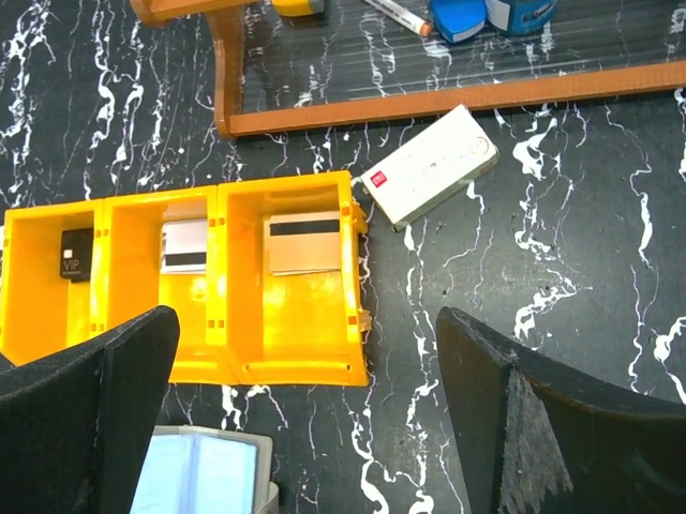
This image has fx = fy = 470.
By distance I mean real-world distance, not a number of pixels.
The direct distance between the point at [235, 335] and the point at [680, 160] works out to 407 millimeters.
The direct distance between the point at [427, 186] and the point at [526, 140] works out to 106 millimeters.
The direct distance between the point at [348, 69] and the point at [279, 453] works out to 390 millimeters.
